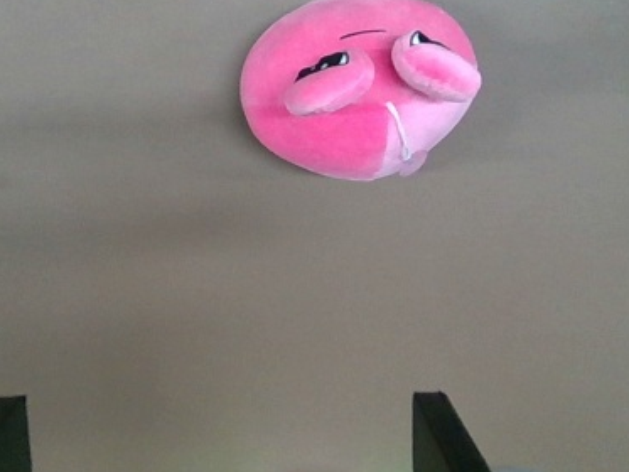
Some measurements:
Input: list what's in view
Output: pink plush toy, plain surface, two dark gripper fingers
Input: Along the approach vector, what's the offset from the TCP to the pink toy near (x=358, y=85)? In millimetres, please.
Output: 261mm
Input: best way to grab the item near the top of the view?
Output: Close gently around its rounded body, since it looks soft, and avoid pulling on the flaps or the thin white loop.
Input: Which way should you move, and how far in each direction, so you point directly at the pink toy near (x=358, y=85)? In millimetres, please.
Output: right by 73mm and up by 83mm
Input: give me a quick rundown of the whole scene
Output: A rounded pink plush toy with dark eye markings and two flaps lies near the top of a plain grey-brown surface. The rest of the surface looks clear. Two dark gripper fingers poke in at the bottom edge.
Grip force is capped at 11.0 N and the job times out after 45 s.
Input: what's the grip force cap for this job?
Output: The grip force is capped at 11.0 N.
